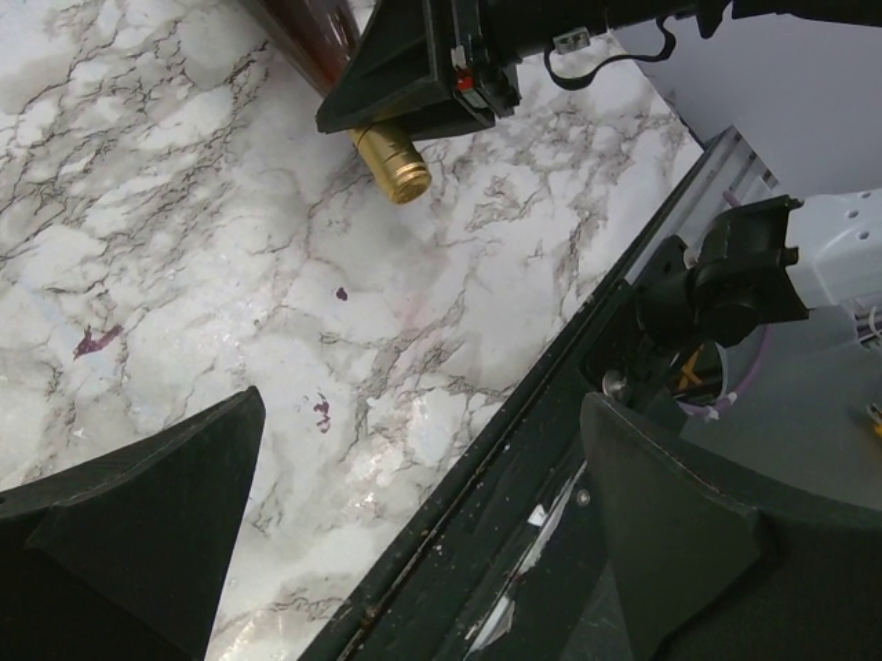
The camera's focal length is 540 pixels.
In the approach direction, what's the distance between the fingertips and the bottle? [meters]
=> 0.247 m
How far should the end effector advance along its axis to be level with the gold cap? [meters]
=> 0.183 m
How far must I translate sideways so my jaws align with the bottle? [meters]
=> Left by 0.068 m
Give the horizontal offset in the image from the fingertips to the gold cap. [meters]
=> Left by 0.024 m
